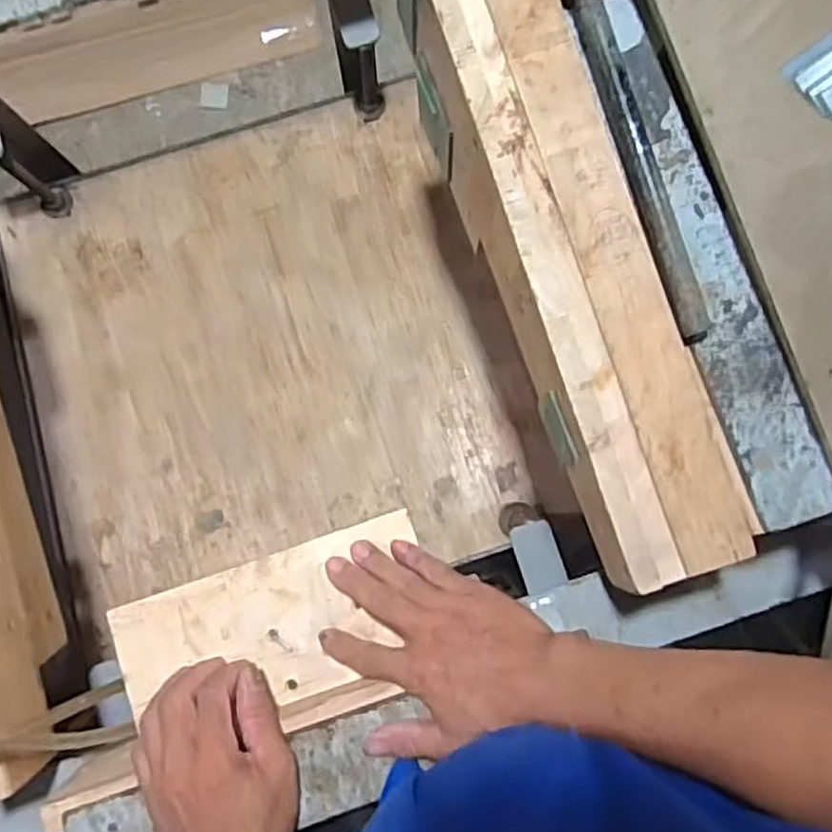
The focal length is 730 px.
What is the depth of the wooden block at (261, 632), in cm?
57.5
